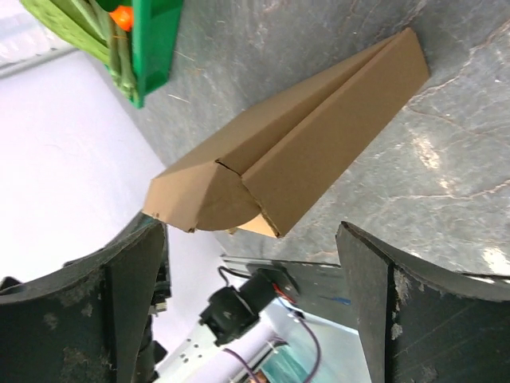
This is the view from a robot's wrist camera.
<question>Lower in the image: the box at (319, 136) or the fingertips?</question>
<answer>the fingertips</answer>
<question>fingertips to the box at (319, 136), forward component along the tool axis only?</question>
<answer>2.7 cm</answer>
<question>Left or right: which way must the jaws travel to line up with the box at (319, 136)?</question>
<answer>right</answer>
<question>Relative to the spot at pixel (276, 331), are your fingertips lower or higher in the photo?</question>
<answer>higher</answer>
